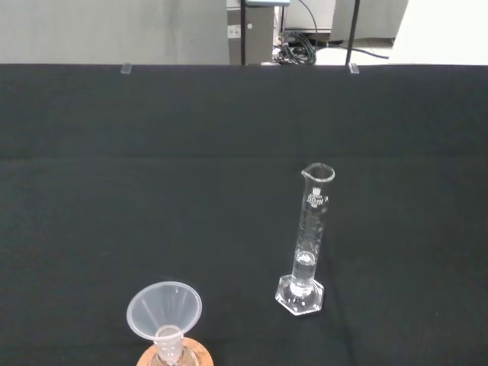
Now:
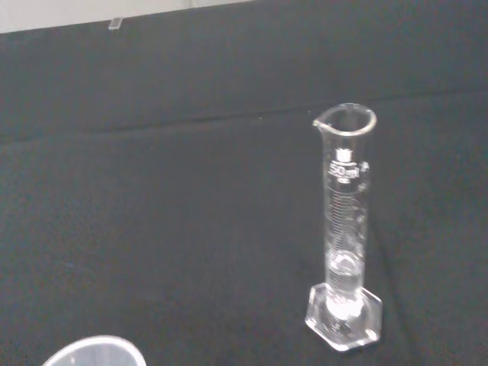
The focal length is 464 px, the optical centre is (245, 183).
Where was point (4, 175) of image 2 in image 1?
[45, 182]
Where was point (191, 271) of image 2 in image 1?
[196, 262]
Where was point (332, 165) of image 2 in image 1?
[309, 196]
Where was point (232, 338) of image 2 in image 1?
[227, 305]
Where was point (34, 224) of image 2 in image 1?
[75, 221]
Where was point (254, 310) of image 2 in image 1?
[241, 289]
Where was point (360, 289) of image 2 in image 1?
[312, 279]
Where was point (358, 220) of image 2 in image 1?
[319, 230]
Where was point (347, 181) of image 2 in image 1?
[316, 206]
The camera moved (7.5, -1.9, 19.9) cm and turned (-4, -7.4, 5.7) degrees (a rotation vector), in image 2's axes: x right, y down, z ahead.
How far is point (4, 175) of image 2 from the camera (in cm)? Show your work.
In image 1: (45, 182)
Lens distortion: small
Corrected for the turn = (45, 182) rotated by (4, 7.4, -5.7) degrees = (112, 166)
Shift in x = 112 - 4 = 108 px
Pixels from centre = 112 - 245 = -133 px
Depth = (focal length · move right - pixels from centre · move ahead) / shift = (464 · 7.5 - (-133) · 19.9) / 108 = (3480 - (-2646.7)) / 108 = 6126.7 / 108 = 56.7 cm
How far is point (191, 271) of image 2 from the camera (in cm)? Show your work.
In image 1: (196, 262)
Lens distortion: small
Corrected for the turn = (196, 262) rotated by (4, 7.4, -5.7) degrees = (263, 230)
Shift in x = 263 - 191 = 72 px
Pixels from centre = 263 - 245 = 18 px
Depth = (focal length · move right - pixels from centre · move ahead) / shift = (464 · 7.5 - 18 · 19.9) / 72 = (3480 - 358.2) / 72 = 3121.8 / 72 = 43.4 cm
